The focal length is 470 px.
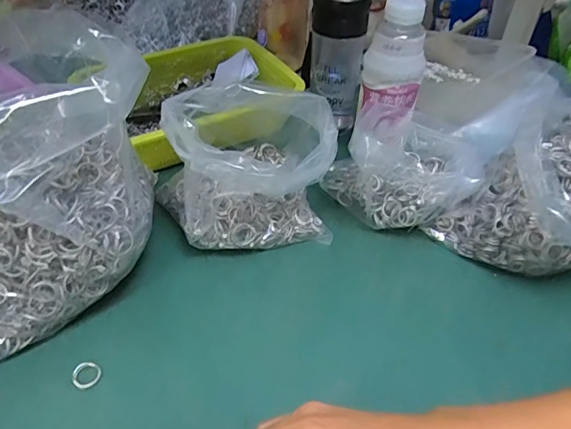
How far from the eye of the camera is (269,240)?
18.85 inches

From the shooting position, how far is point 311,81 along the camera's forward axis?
0.622 meters

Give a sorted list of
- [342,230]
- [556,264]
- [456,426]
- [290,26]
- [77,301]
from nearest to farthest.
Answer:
[456,426], [77,301], [556,264], [342,230], [290,26]

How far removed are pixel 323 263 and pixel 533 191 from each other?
209 mm

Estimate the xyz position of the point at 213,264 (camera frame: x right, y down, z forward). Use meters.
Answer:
(-0.074, 0.051, 0.479)

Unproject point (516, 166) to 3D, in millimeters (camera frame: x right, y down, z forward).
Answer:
(223, -46, 457)

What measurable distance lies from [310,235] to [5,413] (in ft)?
1.020

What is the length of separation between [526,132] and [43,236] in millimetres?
428

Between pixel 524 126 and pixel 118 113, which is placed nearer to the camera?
pixel 118 113

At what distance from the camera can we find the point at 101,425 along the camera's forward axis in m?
0.356

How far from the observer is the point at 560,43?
151.9cm

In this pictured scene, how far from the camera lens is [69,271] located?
14.48 inches

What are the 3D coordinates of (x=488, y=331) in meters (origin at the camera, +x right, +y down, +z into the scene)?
(0.183, 0.105, 0.427)

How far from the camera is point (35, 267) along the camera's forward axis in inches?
13.73

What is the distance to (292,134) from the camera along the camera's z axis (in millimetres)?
501

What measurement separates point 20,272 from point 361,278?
0.987ft

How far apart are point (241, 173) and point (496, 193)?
251mm

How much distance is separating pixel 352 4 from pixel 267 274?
0.311 meters

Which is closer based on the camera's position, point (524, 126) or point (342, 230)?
point (524, 126)

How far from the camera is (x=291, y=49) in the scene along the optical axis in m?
0.776

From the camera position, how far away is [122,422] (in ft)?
1.183

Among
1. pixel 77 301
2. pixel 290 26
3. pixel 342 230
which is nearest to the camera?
pixel 77 301

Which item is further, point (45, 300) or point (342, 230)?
point (342, 230)
